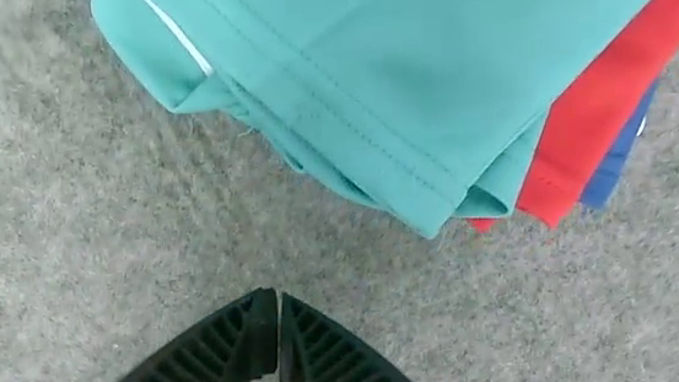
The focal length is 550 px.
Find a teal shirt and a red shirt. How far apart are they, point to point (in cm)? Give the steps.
Teal shirt: at (426, 32), depth ≈ 14.7 cm
Red shirt: at (587, 143), depth ≈ 17.1 cm
Gap across the image ≈ 6.0 cm
Depth gap = 17.1 - 14.7 = 2.4 cm
Distance = √(gap across the image² + depth gap²) = √(6.0² + 2.4²) = 6.5 cm
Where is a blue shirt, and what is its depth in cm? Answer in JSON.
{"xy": [612, 173], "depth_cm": 19.2}
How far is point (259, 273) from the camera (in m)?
0.24
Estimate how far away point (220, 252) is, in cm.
24.0
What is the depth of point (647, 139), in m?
0.23
